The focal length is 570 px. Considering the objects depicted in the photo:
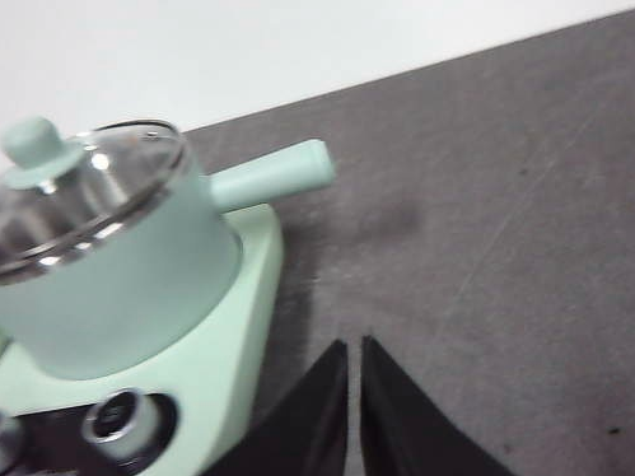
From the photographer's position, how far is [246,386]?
0.331 m

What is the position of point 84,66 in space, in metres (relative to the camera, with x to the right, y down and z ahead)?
(-0.303, -0.224, 0.766)

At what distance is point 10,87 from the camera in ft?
2.609

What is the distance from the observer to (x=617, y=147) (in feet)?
1.491

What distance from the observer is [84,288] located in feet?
1.054

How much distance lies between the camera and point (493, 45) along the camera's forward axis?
69.2 cm

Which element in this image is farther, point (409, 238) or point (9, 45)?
point (9, 45)

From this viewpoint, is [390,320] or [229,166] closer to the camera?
[390,320]

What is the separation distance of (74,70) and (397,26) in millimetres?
426

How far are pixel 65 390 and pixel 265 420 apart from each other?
31.3cm

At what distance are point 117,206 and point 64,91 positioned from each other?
0.556 metres

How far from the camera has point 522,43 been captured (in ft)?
2.229

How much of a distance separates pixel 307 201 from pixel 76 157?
240 millimetres

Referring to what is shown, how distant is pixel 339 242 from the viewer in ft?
1.570

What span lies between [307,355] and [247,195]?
0.379 ft

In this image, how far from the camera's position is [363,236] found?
47.4 cm

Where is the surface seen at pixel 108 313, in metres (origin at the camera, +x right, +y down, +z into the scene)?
(-0.117, 0.043, 0.334)

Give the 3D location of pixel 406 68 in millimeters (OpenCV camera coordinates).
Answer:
(113, -217, 721)

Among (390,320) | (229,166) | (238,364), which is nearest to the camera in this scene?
(238,364)

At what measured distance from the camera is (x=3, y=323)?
0.353 meters

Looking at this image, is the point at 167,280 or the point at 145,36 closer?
the point at 167,280

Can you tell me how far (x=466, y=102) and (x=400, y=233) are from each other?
22.0 cm

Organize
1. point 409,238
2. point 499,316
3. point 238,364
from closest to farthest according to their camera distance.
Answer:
1. point 238,364
2. point 499,316
3. point 409,238
